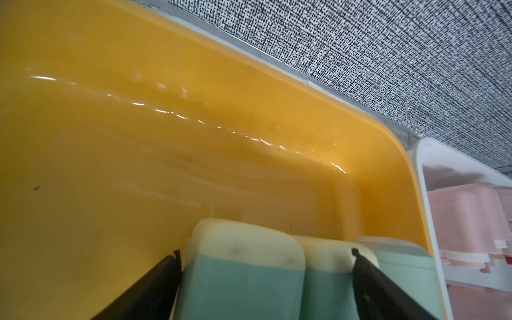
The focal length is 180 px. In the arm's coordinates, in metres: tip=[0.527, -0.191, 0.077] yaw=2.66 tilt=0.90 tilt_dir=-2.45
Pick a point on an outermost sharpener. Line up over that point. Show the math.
Outermost sharpener: at (241, 277)
Going straight down, the gripper lands at: (261, 264)
Gap right in the image ≈ -0.016 m
Gap up in the image ≈ -0.002 m
Image right, in the arm's axes = (cos(yaw), sin(yaw)) = (cos(2.66), sin(2.66)) = (-0.886, 0.463)
Image up, in the arm's axes = (-sin(yaw), cos(yaw)) = (-0.463, -0.886)
Move = gap right × image right + gap up × image up = -0.016 × (-0.886, 0.463) + (-0.002) × (-0.463, -0.886) = (0.015, -0.006) m
Target = tip + move = (0.527, -0.191) + (0.015, -0.006) = (0.542, -0.197) m
Distance to move = √(0.015² + (-0.006)²) = 0.016 m
Lined up already (within 0.02 m)? 0.016 < 0.02, so yes
